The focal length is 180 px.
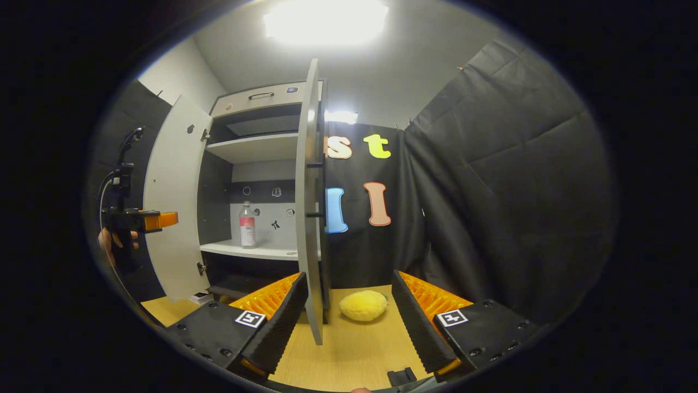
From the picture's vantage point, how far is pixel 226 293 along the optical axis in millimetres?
483

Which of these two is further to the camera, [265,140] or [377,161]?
[377,161]

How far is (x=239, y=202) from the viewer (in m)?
0.722

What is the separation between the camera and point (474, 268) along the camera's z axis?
614mm

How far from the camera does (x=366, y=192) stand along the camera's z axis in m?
1.069

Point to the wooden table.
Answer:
[354,355]

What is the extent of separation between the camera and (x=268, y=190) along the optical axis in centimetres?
74.8

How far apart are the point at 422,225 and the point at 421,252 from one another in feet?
0.665

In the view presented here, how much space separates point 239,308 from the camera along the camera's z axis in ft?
0.223

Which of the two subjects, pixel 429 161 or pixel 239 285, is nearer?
pixel 239 285

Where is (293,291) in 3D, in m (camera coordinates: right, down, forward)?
(-0.043, 0.080, 0.112)

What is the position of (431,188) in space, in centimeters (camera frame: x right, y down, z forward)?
(52.0, -8.4, 101.9)

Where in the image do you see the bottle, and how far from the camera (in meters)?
(247, 224), 0.536 meters

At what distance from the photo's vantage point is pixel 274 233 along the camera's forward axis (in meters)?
0.731

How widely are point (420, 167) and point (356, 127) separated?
62.5cm

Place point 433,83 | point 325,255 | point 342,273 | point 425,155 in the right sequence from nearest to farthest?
1. point 325,255
2. point 342,273
3. point 425,155
4. point 433,83

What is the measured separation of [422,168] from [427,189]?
0.186 m

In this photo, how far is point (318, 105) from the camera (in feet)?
1.733

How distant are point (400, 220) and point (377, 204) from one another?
7.76 inches
